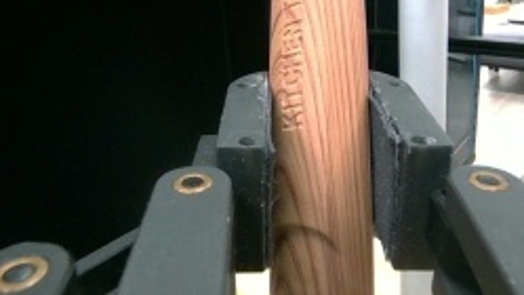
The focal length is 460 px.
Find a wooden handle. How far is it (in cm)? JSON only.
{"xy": [323, 270], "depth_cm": 8.6}
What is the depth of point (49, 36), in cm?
103.9
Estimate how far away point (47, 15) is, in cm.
102.8
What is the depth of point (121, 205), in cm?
124.7
